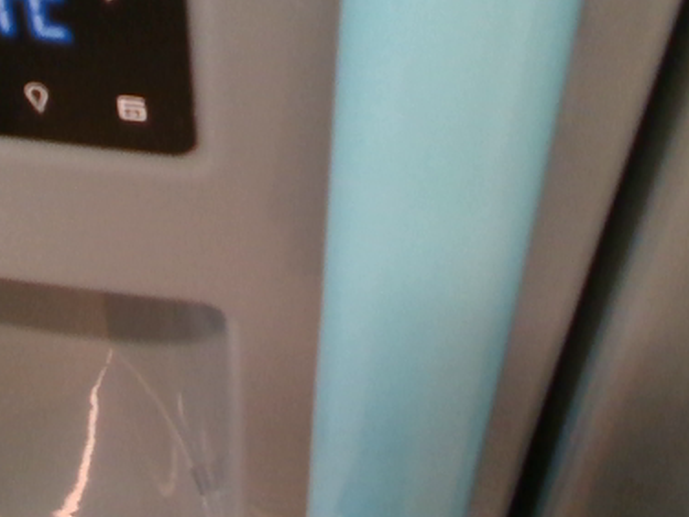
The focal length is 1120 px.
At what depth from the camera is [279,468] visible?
6.70 inches

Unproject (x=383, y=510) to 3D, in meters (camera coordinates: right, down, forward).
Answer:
(0.005, 0.030, 0.132)

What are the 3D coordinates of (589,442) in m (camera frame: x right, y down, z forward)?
(0.031, 0.023, 0.143)

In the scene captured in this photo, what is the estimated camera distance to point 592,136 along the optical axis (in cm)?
12.2

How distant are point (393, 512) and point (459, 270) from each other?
0.035 meters

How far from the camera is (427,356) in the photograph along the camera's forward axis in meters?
0.119

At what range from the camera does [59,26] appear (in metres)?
0.131

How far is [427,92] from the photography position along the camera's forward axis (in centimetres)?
10.3

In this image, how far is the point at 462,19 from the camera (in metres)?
0.100

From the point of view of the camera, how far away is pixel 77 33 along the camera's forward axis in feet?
0.432

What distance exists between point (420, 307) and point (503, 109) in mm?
23

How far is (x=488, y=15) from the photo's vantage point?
100mm

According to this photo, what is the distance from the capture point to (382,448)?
0.127 metres

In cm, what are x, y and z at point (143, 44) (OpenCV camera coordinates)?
(-2.3, -2.5, 13.1)
